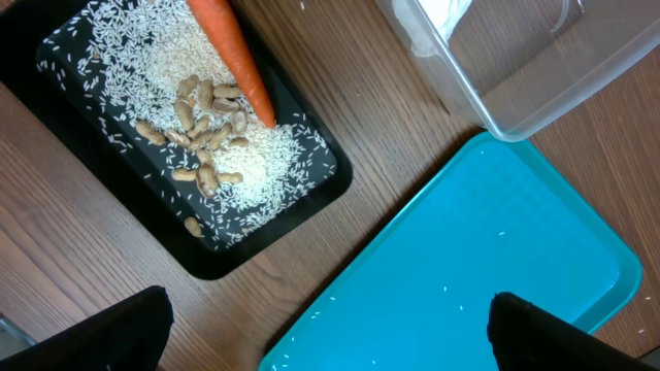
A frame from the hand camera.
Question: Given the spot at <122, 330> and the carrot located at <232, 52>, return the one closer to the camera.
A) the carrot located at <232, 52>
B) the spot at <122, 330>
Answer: B) the spot at <122, 330>

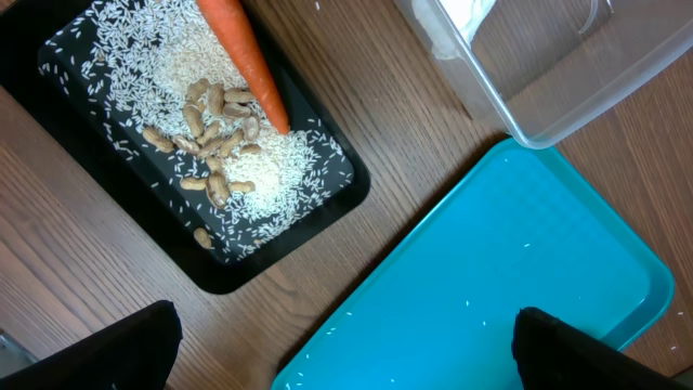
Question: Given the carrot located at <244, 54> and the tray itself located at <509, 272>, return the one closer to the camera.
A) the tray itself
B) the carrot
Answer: B) the carrot

